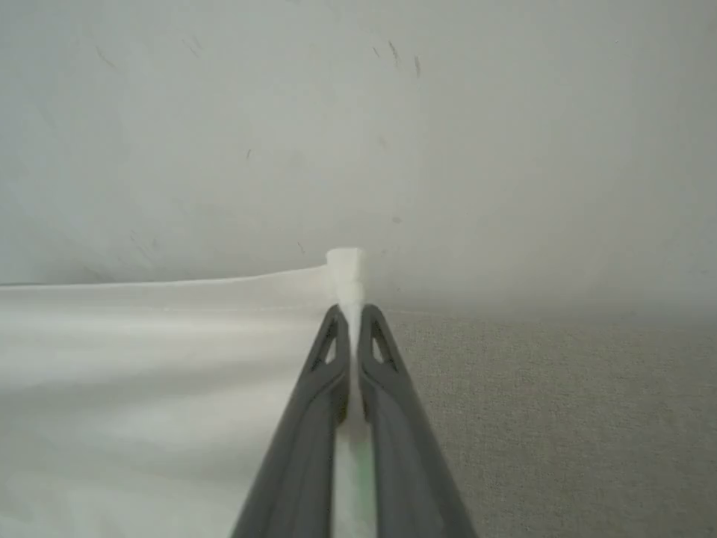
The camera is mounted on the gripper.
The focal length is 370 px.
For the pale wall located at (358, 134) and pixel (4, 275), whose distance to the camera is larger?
Pixel (4, 275), it's more distant.

